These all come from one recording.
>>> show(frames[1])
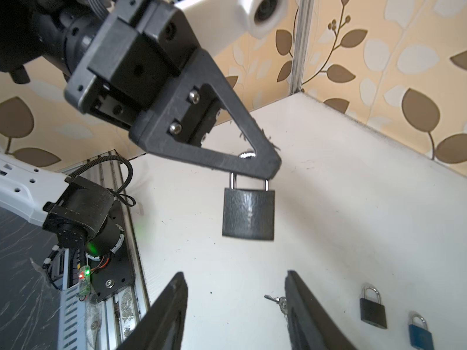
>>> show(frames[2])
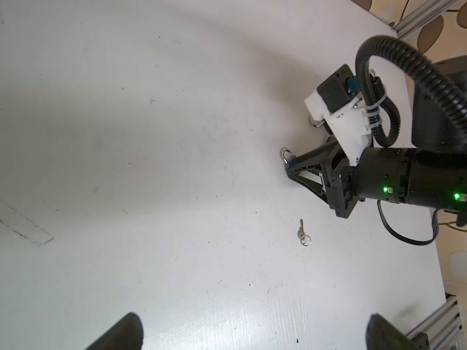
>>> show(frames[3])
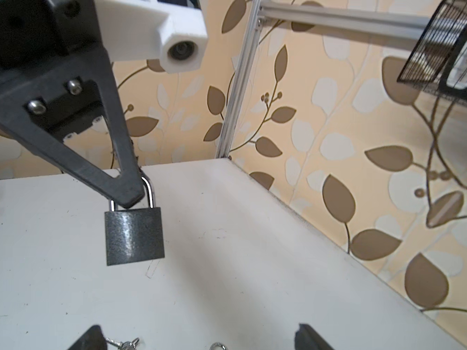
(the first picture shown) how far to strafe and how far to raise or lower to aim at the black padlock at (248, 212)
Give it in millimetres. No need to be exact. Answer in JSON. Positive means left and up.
{"left_mm": -8, "up_mm": 15}
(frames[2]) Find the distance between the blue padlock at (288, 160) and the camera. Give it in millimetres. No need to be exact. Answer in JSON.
{"answer_mm": 341}
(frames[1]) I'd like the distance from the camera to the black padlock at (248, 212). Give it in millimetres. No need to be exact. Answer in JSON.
{"answer_mm": 114}
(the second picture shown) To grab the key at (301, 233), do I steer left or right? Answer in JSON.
{"answer": "right"}
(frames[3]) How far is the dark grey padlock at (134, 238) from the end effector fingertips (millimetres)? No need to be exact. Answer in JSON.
{"answer_mm": 61}
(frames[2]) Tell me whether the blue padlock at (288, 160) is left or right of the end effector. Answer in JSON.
{"answer": "right"}
